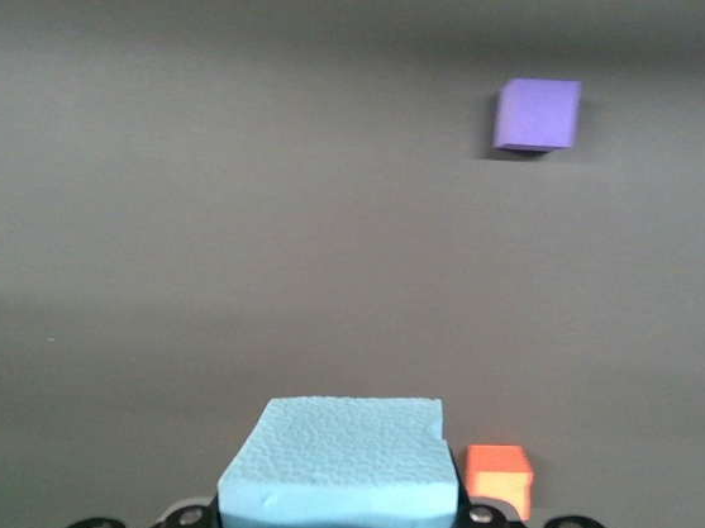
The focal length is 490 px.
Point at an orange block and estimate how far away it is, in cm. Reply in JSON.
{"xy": [499, 469], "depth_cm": 56.1}
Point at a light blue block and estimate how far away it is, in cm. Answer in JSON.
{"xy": [338, 490], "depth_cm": 10.8}
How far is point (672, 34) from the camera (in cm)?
49.7
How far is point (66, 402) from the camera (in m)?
0.629
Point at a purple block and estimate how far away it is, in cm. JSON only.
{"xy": [538, 110], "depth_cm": 47.0}
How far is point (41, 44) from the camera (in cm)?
53.2
